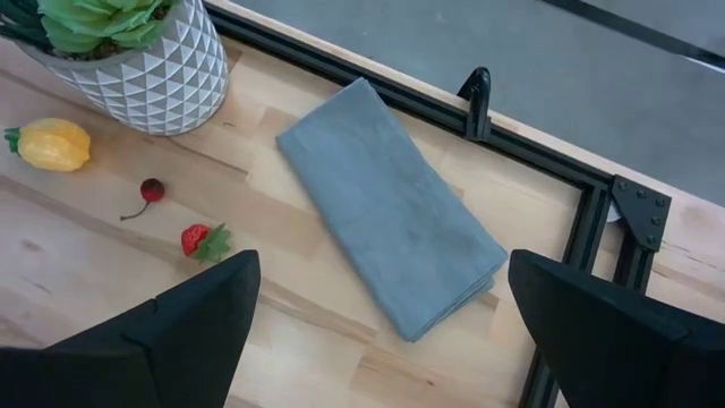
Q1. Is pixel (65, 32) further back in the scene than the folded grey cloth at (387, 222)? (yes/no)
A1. No.

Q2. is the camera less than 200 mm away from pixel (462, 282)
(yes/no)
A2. No.

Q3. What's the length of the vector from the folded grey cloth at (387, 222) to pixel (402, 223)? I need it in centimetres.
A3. 1.5 cm.

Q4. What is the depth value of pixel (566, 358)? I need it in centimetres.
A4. 8.5 cm.

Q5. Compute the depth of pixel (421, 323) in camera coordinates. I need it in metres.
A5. 0.337 m.

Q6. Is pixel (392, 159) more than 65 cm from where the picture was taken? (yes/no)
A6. No.

